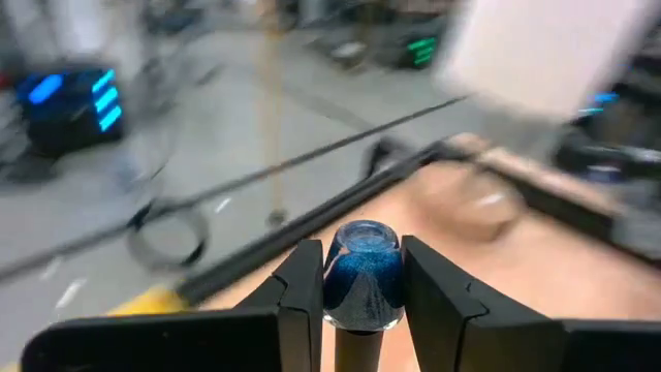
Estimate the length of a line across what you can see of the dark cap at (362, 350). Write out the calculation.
Real size: about 1.4 cm
Edges: (334, 349), (379, 352)
Size in the image = sqrt((379 - 334)^2 + (352 - 349)^2) = 45 px
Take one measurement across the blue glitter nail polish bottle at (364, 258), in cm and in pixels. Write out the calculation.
Real size: about 3.3 cm
Edges: (364, 219), (364, 331)
Size in the image = 331 - 219 = 112 px
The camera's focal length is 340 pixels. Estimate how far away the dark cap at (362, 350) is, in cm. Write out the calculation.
Distance from the camera = focal length * real size / size in the image = 340 * 1.4 / 45 = 10.6 cm
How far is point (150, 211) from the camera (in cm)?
137.4
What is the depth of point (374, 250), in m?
0.09
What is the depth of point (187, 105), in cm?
254.2
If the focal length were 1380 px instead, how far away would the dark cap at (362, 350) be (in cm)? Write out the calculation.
Distance from the camera = focal length * real size / size in the image = 1380 * 1.4 / 45 = 42.9 cm
